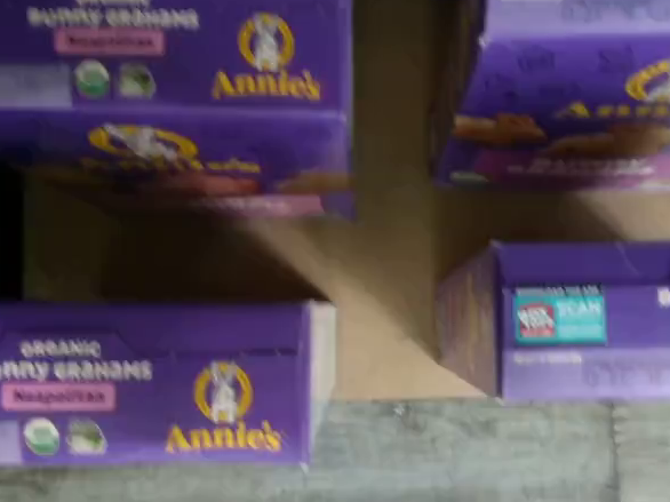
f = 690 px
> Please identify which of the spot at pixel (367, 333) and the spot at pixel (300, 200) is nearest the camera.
the spot at pixel (300, 200)
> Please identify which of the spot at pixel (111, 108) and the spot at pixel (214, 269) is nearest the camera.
the spot at pixel (111, 108)
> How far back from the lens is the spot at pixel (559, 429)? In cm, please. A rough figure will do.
45 cm
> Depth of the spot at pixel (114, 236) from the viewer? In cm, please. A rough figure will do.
41 cm
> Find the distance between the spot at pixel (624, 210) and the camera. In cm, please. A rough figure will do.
39 cm
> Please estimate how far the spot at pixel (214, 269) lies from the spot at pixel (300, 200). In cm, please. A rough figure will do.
10 cm
